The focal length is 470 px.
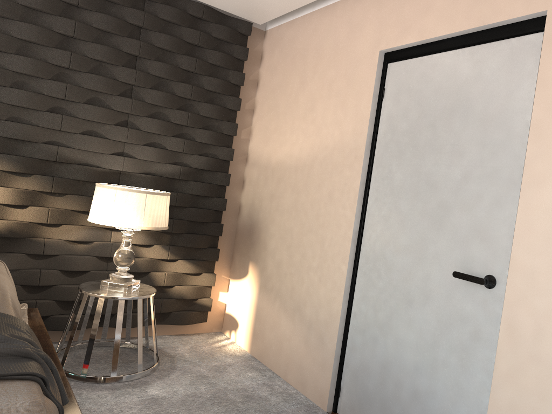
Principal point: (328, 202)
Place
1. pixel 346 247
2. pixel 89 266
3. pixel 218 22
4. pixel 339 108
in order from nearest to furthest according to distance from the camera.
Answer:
pixel 346 247 < pixel 339 108 < pixel 89 266 < pixel 218 22

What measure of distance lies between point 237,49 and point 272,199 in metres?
1.21

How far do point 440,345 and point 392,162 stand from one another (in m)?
0.98

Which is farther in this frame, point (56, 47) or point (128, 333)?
point (128, 333)

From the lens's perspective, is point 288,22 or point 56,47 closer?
point 56,47

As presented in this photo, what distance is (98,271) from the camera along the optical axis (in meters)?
3.22

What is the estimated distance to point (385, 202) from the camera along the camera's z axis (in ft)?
8.54

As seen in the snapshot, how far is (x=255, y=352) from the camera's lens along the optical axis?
135 inches

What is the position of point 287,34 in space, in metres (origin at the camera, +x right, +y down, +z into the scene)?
(-0.31, -1.27, 3.58)

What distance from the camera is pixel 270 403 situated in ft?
8.96

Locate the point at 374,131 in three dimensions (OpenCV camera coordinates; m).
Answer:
(0.27, -0.41, 2.73)

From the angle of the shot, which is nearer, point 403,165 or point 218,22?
point 403,165

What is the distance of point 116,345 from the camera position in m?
2.73

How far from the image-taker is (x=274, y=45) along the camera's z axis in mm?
3727

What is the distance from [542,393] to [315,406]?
1433 millimetres

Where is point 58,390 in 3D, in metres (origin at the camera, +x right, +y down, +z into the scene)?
(-0.87, 0.60, 1.52)

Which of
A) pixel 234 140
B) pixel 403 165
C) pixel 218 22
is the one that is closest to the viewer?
pixel 403 165

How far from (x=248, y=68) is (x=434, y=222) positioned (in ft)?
7.38

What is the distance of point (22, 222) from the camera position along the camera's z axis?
2.93 m

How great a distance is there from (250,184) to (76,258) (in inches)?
52.6

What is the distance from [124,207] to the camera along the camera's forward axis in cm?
272

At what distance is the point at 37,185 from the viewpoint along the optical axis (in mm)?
2960

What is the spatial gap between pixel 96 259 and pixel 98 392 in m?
0.98
